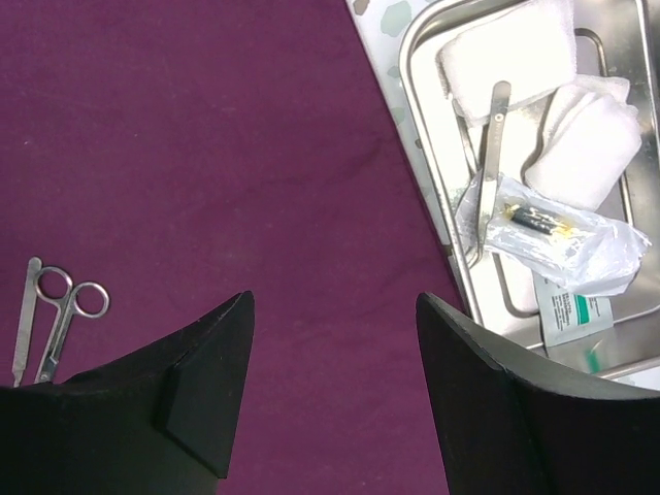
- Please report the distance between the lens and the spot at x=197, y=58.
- around 0.24 meters
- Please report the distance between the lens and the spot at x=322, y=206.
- around 0.27 meters
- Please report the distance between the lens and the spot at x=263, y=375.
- around 0.30 meters
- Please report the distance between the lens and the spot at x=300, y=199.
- around 0.27 meters
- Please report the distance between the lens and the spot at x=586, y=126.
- around 0.24 meters
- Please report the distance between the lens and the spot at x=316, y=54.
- around 0.24 meters
